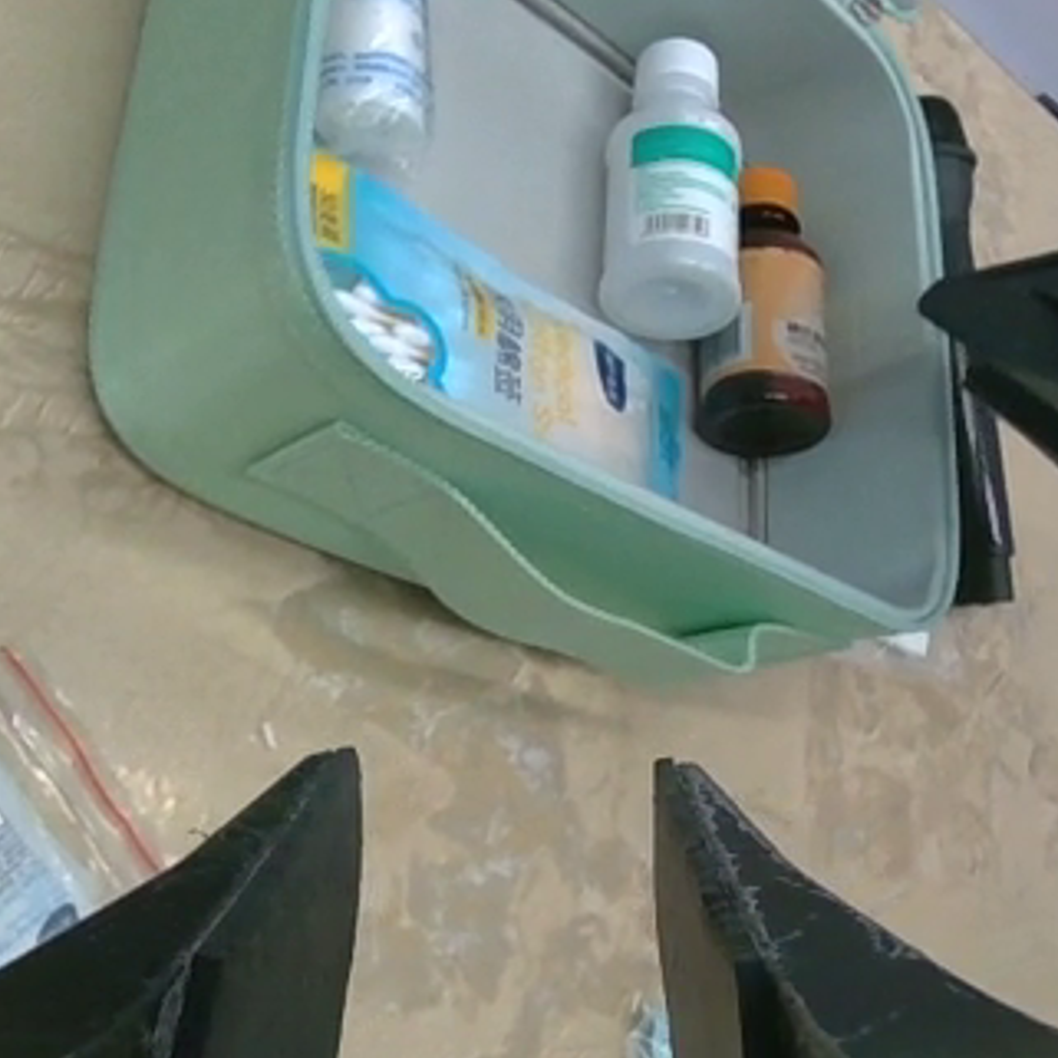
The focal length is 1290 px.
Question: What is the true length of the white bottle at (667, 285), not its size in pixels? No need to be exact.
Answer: 0.10 meters

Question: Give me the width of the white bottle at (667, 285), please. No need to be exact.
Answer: 0.04 meters

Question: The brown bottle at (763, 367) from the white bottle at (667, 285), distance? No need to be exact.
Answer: 0.04 meters

